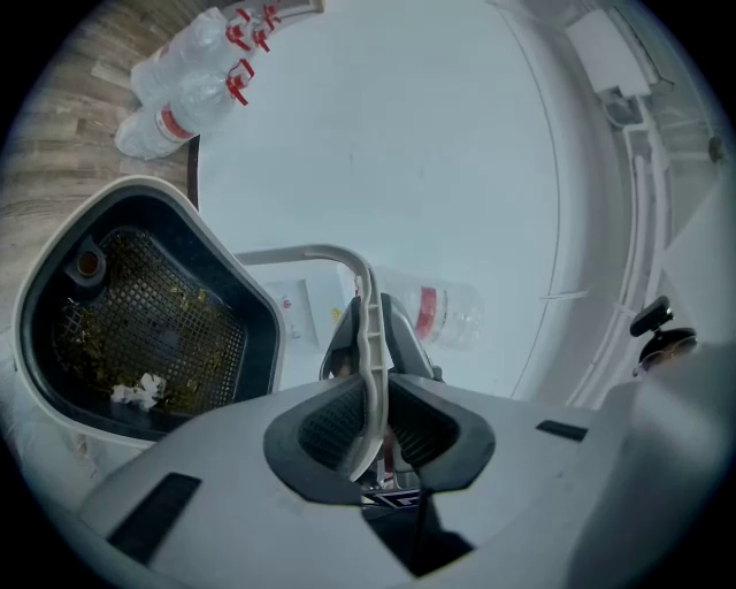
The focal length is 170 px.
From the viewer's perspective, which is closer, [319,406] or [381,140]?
[319,406]

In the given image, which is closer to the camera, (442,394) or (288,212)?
(442,394)

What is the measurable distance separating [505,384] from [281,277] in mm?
1156

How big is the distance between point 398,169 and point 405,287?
43.8 cm

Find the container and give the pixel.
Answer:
(151, 335)

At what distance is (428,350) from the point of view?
0.631 meters

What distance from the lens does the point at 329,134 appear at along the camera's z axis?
50.8 centimetres

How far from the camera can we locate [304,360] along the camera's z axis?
0.524 metres

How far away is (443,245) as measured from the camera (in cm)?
62.3

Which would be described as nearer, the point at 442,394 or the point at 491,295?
the point at 442,394

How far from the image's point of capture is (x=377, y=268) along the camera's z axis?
63.3 cm

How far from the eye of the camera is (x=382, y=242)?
0.614 meters

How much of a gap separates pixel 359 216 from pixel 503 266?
65.0cm

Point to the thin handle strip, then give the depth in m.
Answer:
(366, 335), 0.110 m

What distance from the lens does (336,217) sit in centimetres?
59.0

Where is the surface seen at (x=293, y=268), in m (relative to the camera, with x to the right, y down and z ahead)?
(-0.212, -0.071, 0.471)

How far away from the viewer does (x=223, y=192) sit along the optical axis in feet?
1.778

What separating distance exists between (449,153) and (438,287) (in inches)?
21.14

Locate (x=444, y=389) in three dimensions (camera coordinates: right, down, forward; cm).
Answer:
(4.1, 5.2, 8.2)
